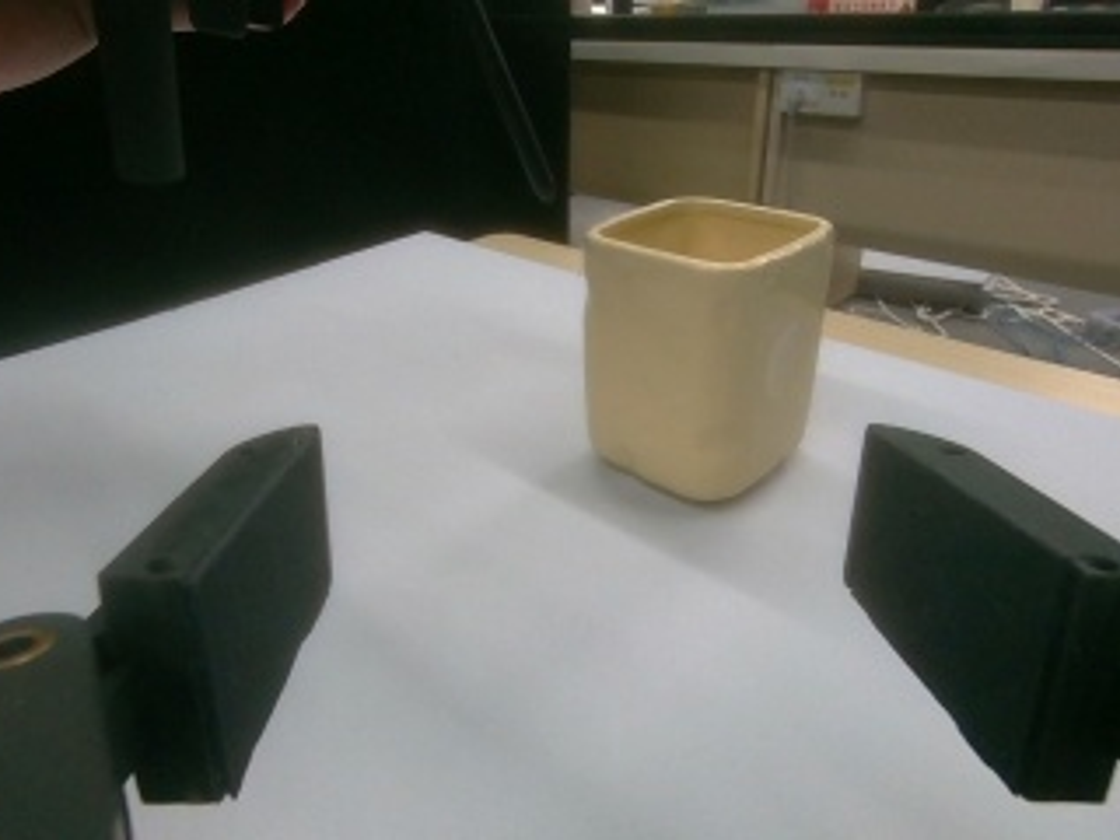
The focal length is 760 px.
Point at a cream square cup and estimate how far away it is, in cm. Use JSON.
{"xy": [705, 267], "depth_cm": 27.4}
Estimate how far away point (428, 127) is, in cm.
103.3
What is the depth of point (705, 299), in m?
0.278
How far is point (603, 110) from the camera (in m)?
1.598
